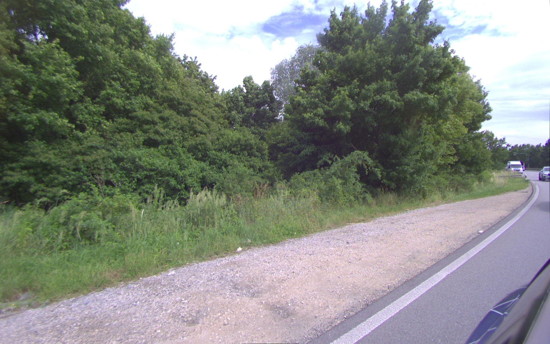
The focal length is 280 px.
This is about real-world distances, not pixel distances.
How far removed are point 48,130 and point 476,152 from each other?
2474 cm

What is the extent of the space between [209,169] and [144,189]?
2.35 metres

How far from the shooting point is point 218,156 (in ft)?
34.3

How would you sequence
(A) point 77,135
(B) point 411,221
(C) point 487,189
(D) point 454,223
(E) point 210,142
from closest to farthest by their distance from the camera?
(D) point 454,223
(B) point 411,221
(A) point 77,135
(E) point 210,142
(C) point 487,189

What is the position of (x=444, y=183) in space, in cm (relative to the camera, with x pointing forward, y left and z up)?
(1744, -1063, -87)

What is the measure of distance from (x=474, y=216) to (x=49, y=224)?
11.4 meters

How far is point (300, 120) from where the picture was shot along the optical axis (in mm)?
14693

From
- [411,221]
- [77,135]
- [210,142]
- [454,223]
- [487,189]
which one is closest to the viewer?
[454,223]

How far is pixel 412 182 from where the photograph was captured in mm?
13620

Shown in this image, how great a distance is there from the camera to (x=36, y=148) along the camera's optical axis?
8352mm

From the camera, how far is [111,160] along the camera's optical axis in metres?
8.93

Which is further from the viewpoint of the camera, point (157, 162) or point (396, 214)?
point (396, 214)

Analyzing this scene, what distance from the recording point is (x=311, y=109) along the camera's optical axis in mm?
13397

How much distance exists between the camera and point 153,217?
22.0 ft

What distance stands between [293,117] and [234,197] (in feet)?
25.8

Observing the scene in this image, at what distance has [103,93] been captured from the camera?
34.5ft

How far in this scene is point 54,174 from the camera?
8.46 m

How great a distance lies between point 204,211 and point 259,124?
902 inches

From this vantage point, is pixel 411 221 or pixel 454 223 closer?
pixel 454 223

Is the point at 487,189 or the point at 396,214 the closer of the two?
the point at 396,214

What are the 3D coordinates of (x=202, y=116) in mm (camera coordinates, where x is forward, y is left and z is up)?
(12052, 2912, 2133)

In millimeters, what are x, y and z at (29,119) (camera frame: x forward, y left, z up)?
(8396, 7128, 1393)

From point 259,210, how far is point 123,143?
4.79 m
